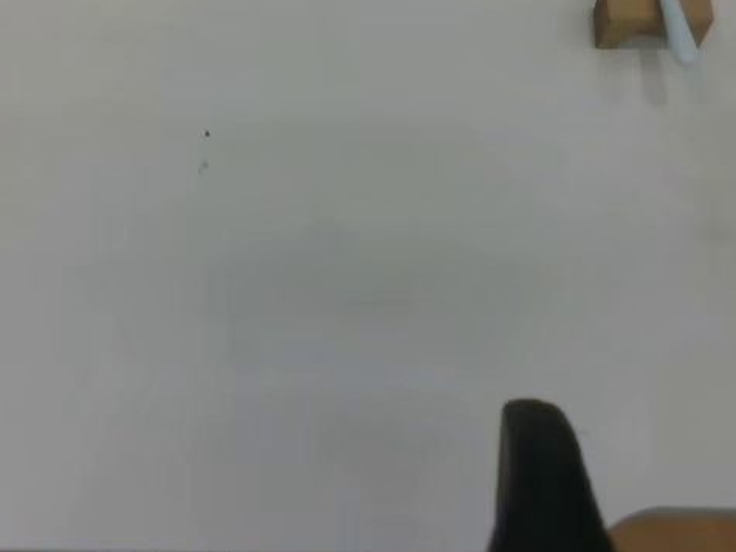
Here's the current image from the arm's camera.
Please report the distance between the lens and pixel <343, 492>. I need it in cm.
45.6 centimeters.

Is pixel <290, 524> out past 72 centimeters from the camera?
No.

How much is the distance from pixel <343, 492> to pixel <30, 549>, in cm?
14.7 centimeters.

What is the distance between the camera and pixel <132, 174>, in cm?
52.4 centimeters.

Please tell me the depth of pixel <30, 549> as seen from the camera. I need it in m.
0.449 meters.

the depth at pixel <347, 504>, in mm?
454 millimeters.

